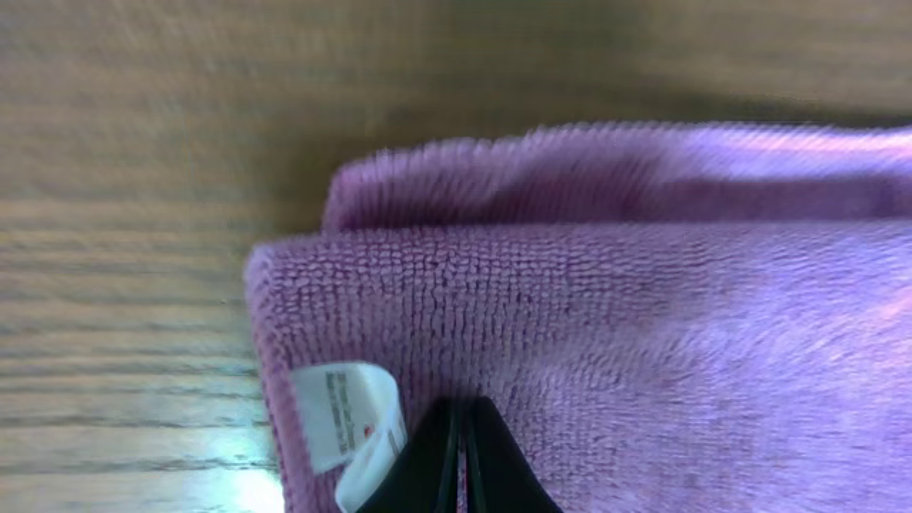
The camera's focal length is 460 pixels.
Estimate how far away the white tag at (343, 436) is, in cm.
8.4
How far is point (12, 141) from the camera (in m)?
0.089
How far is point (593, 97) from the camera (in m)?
0.103
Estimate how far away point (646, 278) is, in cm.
8.6
